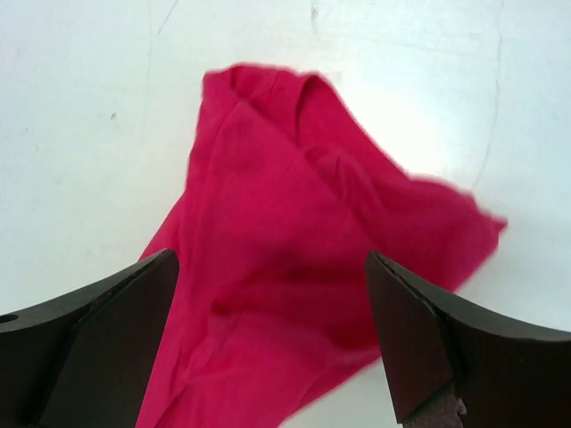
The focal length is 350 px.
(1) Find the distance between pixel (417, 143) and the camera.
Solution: Roughly 22.6 centimetres.
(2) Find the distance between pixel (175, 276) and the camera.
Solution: Roughly 14.7 centimetres.
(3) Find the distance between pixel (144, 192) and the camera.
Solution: Roughly 27.5 centimetres.
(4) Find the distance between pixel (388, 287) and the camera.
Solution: Roughly 11.8 centimetres.
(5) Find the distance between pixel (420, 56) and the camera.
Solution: Roughly 22.1 centimetres.
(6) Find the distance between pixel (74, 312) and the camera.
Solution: Roughly 8.0 centimetres.
